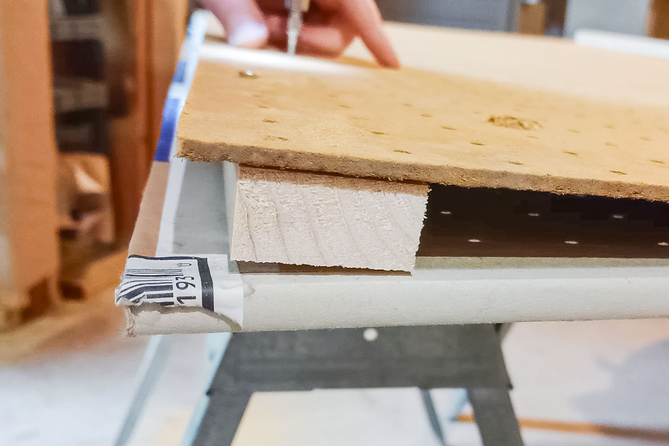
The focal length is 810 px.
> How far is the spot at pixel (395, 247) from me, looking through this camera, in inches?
6.8
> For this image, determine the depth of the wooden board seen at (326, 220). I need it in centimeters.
16.7
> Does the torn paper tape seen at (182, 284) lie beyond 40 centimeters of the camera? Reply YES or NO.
NO
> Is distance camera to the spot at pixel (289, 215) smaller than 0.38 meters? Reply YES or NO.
YES
